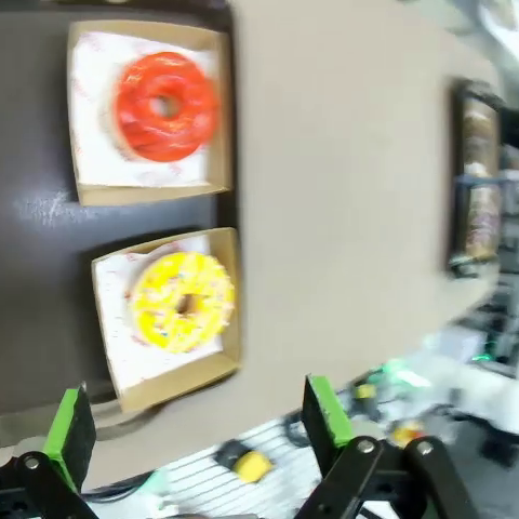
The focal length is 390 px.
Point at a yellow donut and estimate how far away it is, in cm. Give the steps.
Pixel: (183, 296)
Endpoints: (135, 323), (228, 277)
Size in the image = √((228 - 135)² + (323 - 277)²) = 104 px
True size ≈ 9.5 cm
Depth = focal length · true size / size in the image = 390 · 9.5 / 104 = 35.6 cm
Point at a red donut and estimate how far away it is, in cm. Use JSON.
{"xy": [165, 78], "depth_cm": 28.6}
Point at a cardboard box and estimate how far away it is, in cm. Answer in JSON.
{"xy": [195, 38], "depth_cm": 30.6}
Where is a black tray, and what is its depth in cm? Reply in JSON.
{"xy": [8, 242], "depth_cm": 29.1}
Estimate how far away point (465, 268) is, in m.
0.680
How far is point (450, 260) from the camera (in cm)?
68.1
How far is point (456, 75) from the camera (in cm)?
60.3
